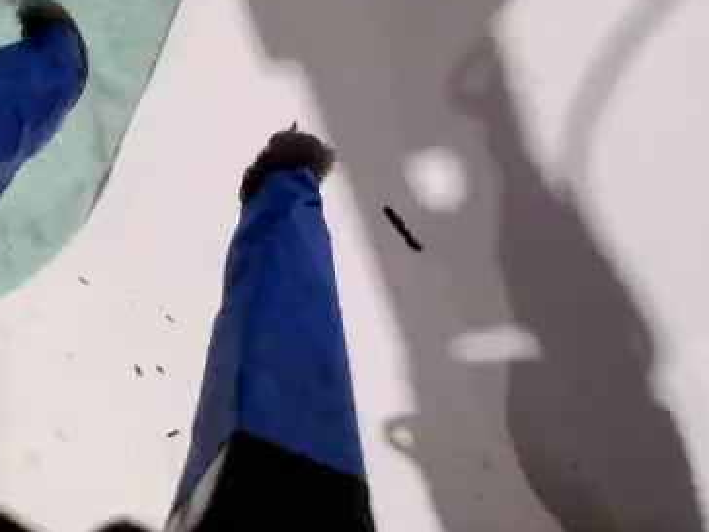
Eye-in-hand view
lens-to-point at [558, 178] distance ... 0.236 m
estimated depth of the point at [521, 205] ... 0.241 m
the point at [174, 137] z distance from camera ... 0.262 m
